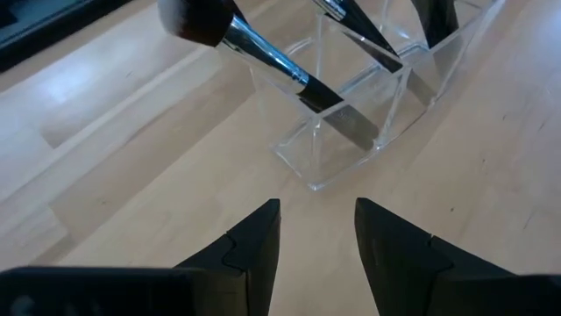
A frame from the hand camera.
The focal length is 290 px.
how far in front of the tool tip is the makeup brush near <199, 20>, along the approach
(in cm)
Approximately 1.5 cm

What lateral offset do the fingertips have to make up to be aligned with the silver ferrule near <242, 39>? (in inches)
Left by 1.1 in

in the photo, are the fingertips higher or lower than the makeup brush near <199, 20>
Lower

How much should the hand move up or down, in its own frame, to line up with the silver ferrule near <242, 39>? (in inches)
Up by 2.4 in

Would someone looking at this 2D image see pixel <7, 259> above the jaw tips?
No

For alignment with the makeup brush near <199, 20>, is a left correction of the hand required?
Yes

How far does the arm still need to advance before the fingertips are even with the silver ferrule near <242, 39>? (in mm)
Approximately 30 mm

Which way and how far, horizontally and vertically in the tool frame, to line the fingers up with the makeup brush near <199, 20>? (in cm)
Left by 4.0 cm; up by 6.8 cm

